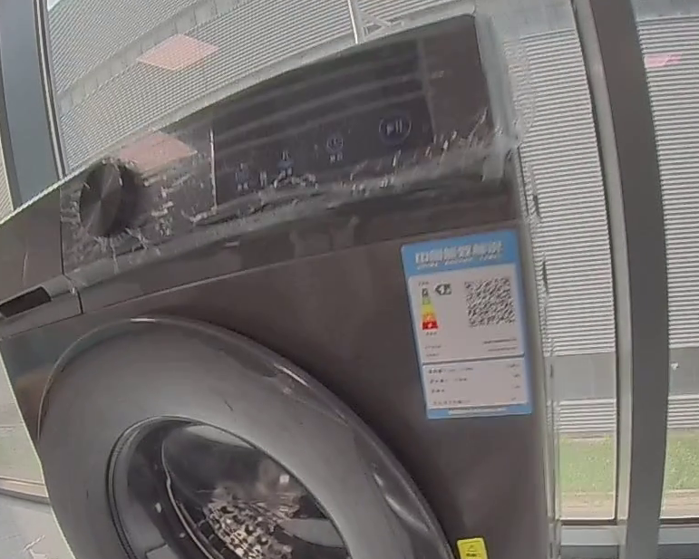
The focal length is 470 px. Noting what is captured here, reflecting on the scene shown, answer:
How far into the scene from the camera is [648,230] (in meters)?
0.649

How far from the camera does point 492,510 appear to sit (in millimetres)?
275

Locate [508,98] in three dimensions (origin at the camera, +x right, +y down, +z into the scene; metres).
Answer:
(0.085, -0.103, 0.253)

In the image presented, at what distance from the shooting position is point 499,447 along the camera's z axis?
0.269 meters

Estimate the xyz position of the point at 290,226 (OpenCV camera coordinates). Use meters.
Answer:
(-0.037, -0.034, 0.299)

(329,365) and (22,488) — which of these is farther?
(22,488)

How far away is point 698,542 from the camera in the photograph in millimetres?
699

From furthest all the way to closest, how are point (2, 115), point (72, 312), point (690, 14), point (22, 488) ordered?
point (22, 488) → point (2, 115) → point (690, 14) → point (72, 312)

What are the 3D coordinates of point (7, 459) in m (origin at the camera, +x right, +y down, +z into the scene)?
(-1.606, 0.743, 1.803)

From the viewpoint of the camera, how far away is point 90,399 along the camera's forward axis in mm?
412

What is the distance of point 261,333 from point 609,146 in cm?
65.0

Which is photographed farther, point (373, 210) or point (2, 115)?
point (2, 115)

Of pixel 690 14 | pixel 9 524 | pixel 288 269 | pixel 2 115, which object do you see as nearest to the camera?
pixel 288 269

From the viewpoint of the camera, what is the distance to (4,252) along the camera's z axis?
447 millimetres

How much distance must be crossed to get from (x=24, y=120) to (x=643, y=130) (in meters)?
1.536

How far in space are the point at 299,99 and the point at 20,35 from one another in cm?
152.2

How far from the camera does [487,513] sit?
0.277 meters

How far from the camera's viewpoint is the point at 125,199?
35.6cm

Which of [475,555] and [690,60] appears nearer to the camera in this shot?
[475,555]

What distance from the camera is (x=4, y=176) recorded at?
4.689 ft

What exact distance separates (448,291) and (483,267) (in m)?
0.025

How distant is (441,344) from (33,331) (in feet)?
1.382

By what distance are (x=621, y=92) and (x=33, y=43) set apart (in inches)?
62.36
